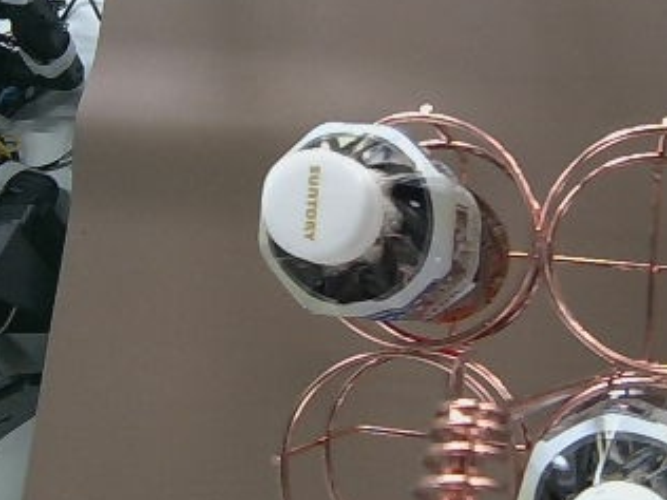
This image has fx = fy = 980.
From the viewpoint of this photo, the spot at (528, 366) is 57.4cm away.
The distance separating the spot at (416, 70) and the spot at (167, 484) is roughly 29.9cm.
The spot at (254, 347) lies at roughly 61.5cm from the camera.
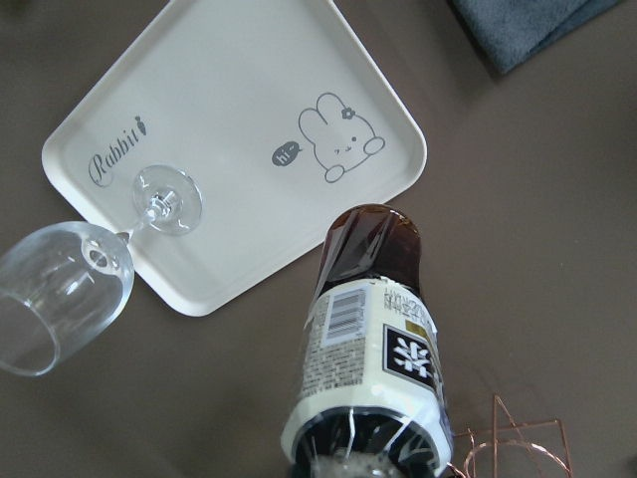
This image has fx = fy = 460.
From the viewpoint of this photo, the spot at (386, 225) is 26.7cm away.
The distance separating the spot at (369, 106) and the spot at (266, 162) is roughly 10.1cm.
The spot at (48, 256) lies at roughly 27.7cm from the camera.
